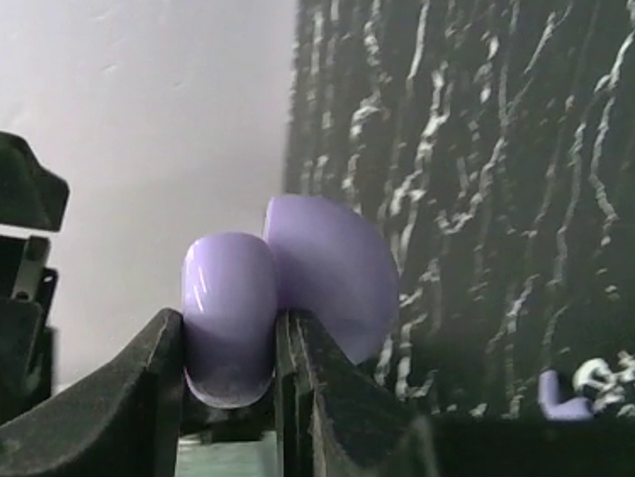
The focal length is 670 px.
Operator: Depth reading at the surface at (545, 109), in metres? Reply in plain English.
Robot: It's 0.290 m away.
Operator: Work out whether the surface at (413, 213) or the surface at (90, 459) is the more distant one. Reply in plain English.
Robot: The surface at (413, 213) is more distant.
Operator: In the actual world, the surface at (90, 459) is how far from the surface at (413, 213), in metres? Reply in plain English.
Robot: Roughly 0.377 m in a straight line.
